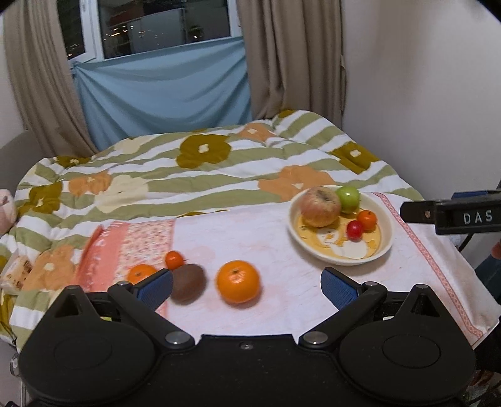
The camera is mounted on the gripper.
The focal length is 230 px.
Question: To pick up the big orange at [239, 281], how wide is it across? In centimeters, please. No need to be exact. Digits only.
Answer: 6

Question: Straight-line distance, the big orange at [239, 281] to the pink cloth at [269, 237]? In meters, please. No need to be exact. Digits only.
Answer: 0.13

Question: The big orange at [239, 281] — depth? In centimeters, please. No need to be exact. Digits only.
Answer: 29

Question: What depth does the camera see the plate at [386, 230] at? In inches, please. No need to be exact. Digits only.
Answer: 15

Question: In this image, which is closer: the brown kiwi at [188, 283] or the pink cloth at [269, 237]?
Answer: brown kiwi

